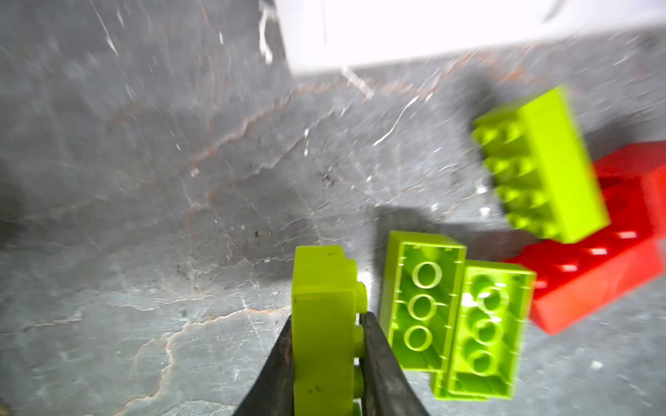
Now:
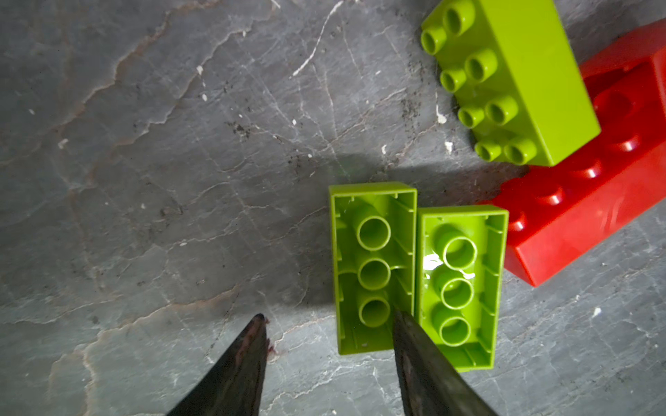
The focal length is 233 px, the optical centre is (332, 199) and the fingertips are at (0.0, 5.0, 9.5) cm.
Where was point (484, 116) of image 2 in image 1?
[516, 196]
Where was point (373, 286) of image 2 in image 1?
[419, 316]
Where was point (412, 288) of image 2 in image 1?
[452, 323]
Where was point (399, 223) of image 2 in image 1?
[445, 269]
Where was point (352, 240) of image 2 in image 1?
[407, 277]
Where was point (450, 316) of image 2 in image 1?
[479, 349]
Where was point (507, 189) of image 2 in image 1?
[529, 252]
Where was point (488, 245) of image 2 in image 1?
[514, 296]
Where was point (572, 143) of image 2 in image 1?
[583, 230]
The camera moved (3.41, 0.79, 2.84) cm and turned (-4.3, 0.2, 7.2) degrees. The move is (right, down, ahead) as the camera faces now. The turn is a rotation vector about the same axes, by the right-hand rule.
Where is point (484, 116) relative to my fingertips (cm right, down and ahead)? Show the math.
Match in image 1: (516, 196)
Lens distortion: small, but non-square pixels can throw off triangulation
Depth ~ 9.3 cm
Right of the camera ~ 6.1 cm
Down from the camera ~ -3.1 cm
From the fingertips = (right, down, depth) - fingertips = (6.1, -3.1, 9.3) - (0.0, 5.0, 9.5) = (6.1, -8.1, -0.2) cm
Between the fingers? no
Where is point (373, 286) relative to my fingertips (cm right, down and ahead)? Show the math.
Match in image 1: (419, 316)
Lens distortion: small
With the camera's turn undone = (419, 316) rotated by (4.3, -0.2, -7.2) degrees = (428, 284)
Shift in x = 428 - 373 = 55 px
Pixels from centre = 428 - 332 = 96 px
Depth = (focal length * move right - pixels from centre * move ahead) / shift = (233 * 3.41 - 96 * 2.84) / 55 = (794.53 - 272.64) / 55 = 521.89 / 55 = 9.5 cm
Right of the camera ~ 1.7 cm
Down from the camera ~ 3.3 cm
From the fingertips = (right, down, depth) - fingertips = (1.7, 3.3, 9.5) - (0.0, 5.0, 9.5) = (1.7, -1.7, 0.0) cm
Between the fingers? maybe
